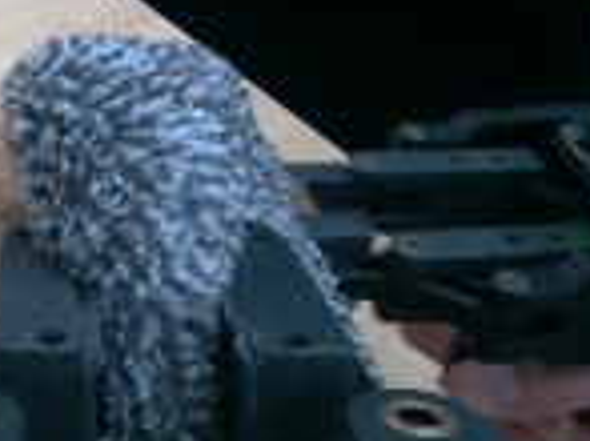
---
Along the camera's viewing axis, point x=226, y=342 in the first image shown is 0.092 m out.
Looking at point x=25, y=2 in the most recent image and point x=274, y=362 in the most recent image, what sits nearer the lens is point x=274, y=362 in the most recent image.
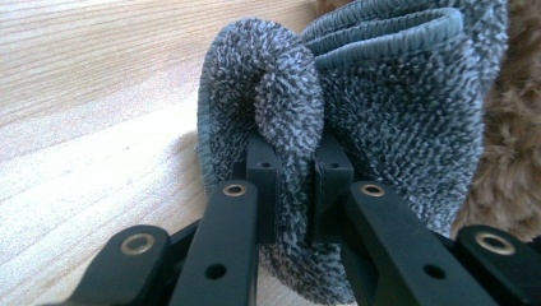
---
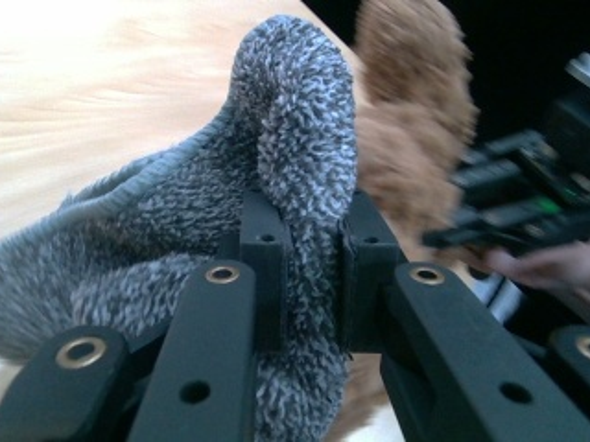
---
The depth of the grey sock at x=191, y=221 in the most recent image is 0.114 m.
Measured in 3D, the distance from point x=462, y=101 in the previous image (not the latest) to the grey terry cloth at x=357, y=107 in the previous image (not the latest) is 0.028 m.
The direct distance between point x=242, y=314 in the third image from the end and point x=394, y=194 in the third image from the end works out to 0.140 m.
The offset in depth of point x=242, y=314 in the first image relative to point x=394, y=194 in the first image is -0.136 m.
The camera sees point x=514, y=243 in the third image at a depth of 0.220 m.
